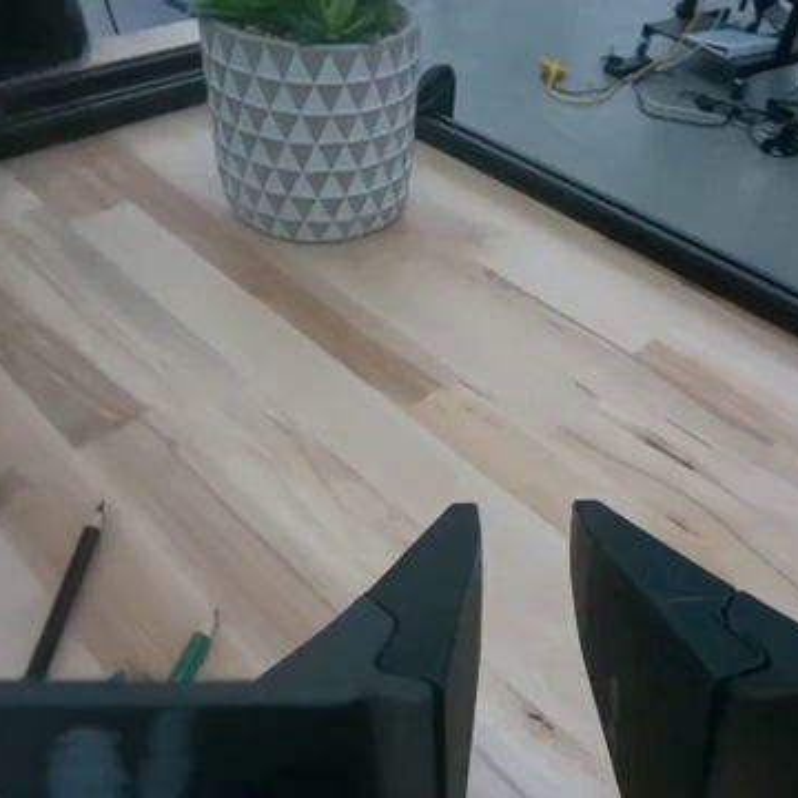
Is the dark stick located at (47, 643) left or right of the robot hand? -> Left
Is the potted plant located at (309, 58) left or right of the robot hand? -> Left
How far does the potted plant located at (309, 58) lie from the point of view of this shot? [millimeters] -> 391mm
Suppose you drive the end effector forward by 200mm. Would you still come up short of the dark stick located at (47, 643)? -> No
